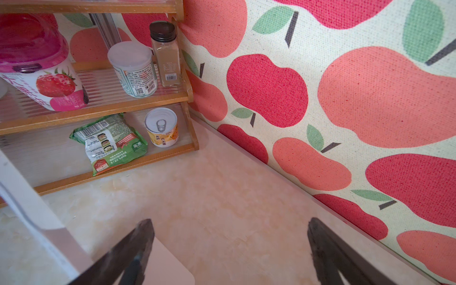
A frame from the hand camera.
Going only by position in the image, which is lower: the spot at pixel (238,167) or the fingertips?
the fingertips
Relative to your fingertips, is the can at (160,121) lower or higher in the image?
higher
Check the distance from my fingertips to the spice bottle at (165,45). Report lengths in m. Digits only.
0.301
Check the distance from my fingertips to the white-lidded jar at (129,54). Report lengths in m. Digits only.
0.316
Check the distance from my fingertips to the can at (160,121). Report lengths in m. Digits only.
0.355
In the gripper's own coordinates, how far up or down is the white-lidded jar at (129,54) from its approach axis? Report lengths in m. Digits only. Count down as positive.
-0.084
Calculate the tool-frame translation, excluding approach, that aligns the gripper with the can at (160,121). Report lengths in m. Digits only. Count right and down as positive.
(-0.172, 0.054)
